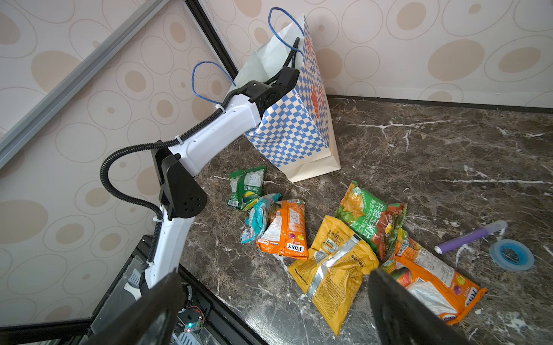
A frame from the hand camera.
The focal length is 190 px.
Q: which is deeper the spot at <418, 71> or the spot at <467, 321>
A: the spot at <418, 71>
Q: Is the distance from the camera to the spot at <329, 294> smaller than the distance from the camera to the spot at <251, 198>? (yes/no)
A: yes
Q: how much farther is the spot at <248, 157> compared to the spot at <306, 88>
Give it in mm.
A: 319 mm
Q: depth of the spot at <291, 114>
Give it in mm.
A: 397 mm
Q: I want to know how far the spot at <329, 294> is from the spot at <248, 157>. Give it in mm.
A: 485 mm
